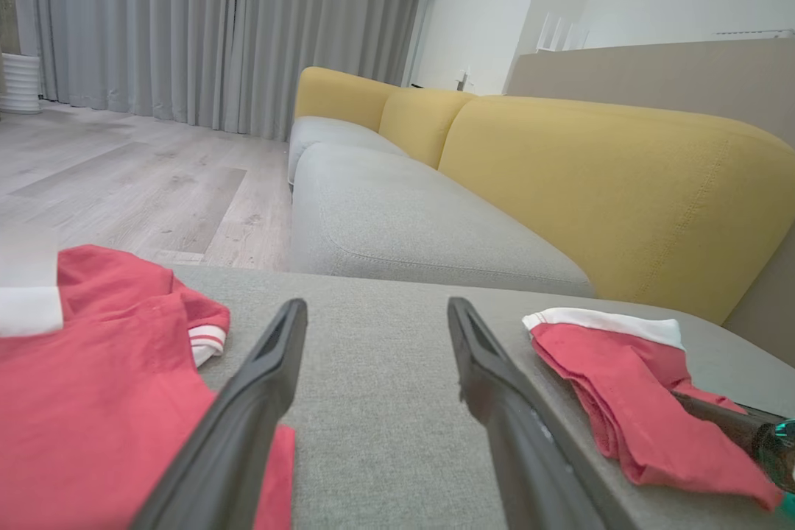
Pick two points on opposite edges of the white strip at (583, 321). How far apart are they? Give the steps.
True size ≈ 13.1 cm
Opposite edges: (528, 315), (680, 334)
Apparent size = sqrt((680 - 528)^2 + (334 - 315)^2) = 153 px
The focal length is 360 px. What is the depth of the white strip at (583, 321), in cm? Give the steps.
Depth = focal length * true size / apparent size = 360 * 13.1 / 153 = 30.8 cm
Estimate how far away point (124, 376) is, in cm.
15.7
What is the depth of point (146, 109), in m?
2.96
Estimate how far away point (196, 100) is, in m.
3.01
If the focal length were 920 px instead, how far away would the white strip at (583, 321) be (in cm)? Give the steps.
Depth = focal length * true size / apparent size = 920 * 13.1 / 153 = 78.8 cm
